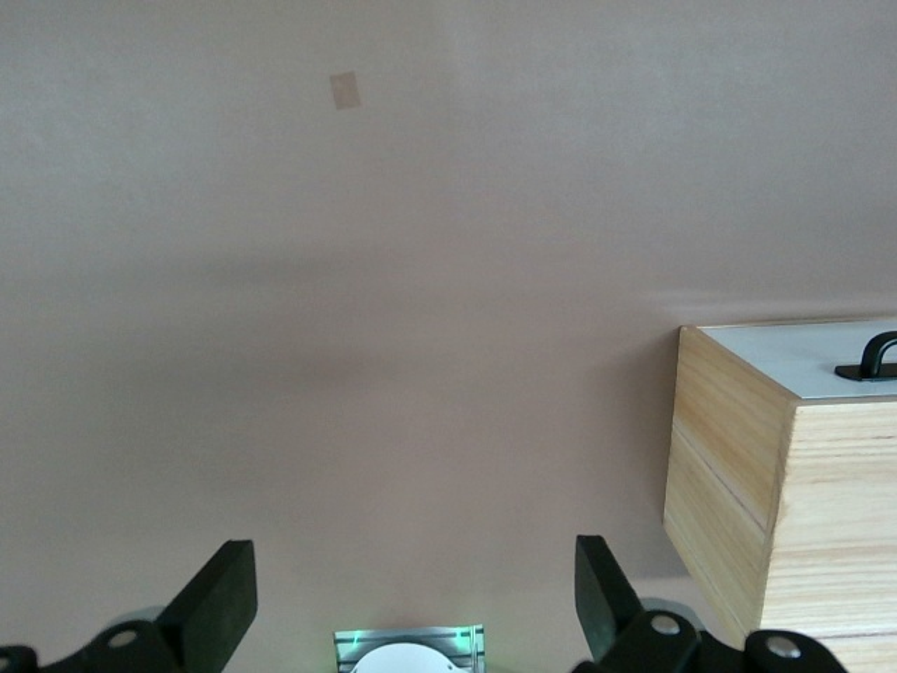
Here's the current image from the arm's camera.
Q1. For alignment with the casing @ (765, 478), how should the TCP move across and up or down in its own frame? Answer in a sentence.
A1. The in-plane displacement from the gripper axis to the casing @ (765, 478) amounts to 252 millimeters to the right and 65 millimeters down.

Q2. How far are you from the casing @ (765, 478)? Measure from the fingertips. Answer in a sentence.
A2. The casing @ (765, 478) lies roughly 360 millimeters from the fingertips.

